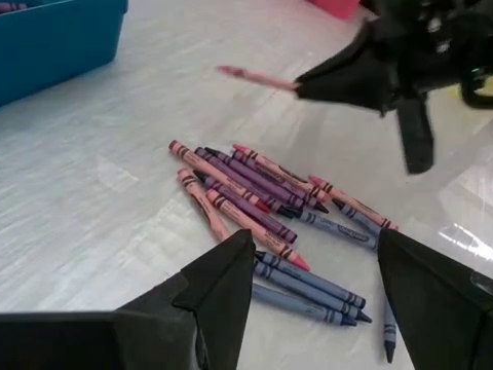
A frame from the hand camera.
**Question:** Once the picture is rotated 180 degrees, which would have the larger top-origin y pixel value, the pink crayon at (338, 194) or the blue-grey paper-wrapped crayon at (265, 294)?
[A] the blue-grey paper-wrapped crayon
[B] the pink crayon
**Answer:** [B] the pink crayon

**Question:** Suppose a robot drags the pink crayon at (338, 194) a little to the left. Relative to the image, is that toward the centre or away from the centre?
[A] away from the centre
[B] toward the centre
**Answer:** [B] toward the centre

**Question:** On a mirror-reversed display of this view, which side of the pink-red crayon at (219, 200) would the pink crayon at (338, 194) show up on, right or left?
[A] left
[B] right
**Answer:** [A] left

**Question:** If pixel rows were numbered from the bottom of the photo upward, which of the blue-grey paper-wrapped crayon at (265, 294) or the pink crayon at (338, 194) would sit on a higher-numbered row?
[A] the pink crayon
[B] the blue-grey paper-wrapped crayon
**Answer:** [A] the pink crayon

